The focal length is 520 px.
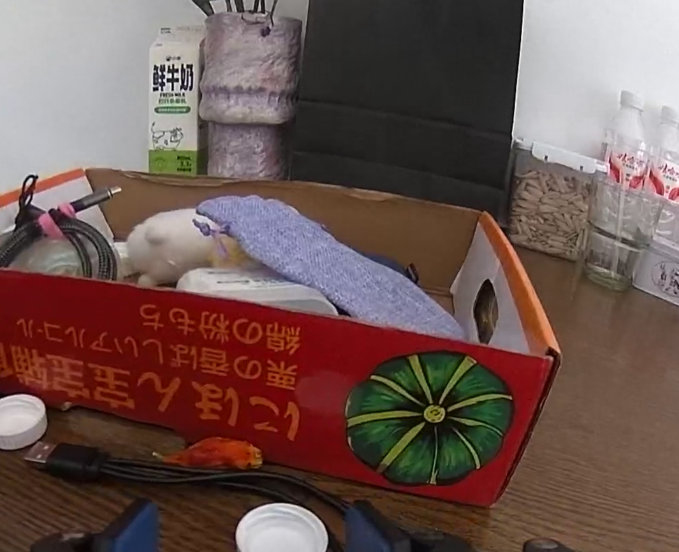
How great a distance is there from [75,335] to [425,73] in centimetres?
50.4

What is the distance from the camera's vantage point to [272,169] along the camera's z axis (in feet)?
2.23

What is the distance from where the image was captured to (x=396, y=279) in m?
0.30

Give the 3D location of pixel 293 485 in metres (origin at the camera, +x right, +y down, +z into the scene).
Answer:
(-0.016, 0.078, 0.184)

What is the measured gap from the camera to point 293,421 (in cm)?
18.6

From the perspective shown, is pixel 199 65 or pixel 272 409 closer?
pixel 272 409

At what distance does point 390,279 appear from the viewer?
292 millimetres

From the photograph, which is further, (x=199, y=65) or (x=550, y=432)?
(x=199, y=65)

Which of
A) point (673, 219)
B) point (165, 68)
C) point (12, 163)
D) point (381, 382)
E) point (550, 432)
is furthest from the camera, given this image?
point (12, 163)

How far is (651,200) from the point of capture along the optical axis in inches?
19.67

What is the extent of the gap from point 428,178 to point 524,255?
13.9 cm

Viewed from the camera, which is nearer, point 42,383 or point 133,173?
point 42,383

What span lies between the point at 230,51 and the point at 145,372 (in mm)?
526

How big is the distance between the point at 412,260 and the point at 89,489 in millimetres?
284

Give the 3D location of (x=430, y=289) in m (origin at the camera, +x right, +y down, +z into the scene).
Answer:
(0.070, 0.009, 0.397)

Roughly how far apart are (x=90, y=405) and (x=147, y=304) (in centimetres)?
6.5

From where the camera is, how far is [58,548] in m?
0.07

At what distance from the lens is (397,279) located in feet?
0.98

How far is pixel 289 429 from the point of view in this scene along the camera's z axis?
0.615ft

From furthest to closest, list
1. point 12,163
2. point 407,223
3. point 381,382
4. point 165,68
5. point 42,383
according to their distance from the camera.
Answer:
1. point 12,163
2. point 165,68
3. point 407,223
4. point 42,383
5. point 381,382

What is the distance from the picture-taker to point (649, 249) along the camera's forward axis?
52.1 centimetres

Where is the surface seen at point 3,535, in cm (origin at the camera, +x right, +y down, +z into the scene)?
(-11.8, 8.8, 13.8)

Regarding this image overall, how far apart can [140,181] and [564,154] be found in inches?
17.40
